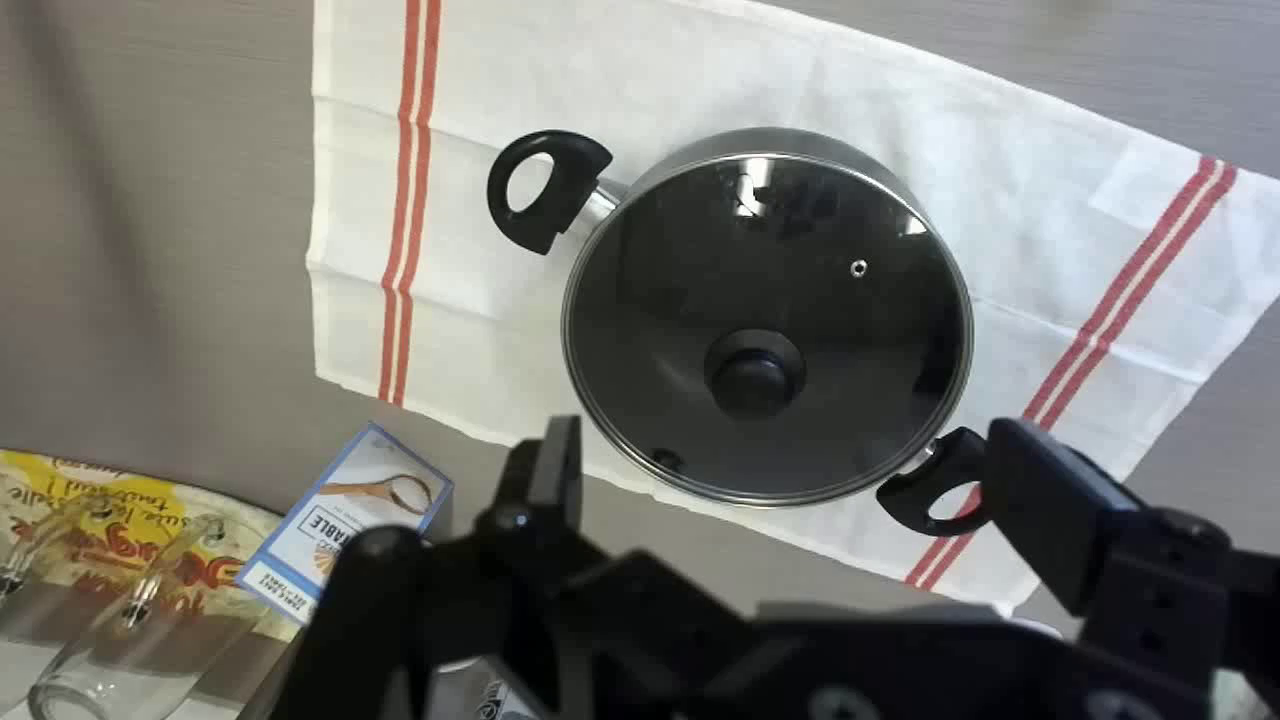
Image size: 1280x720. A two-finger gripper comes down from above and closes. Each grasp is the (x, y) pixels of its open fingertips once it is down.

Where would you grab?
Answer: [[692, 371], [829, 359]]

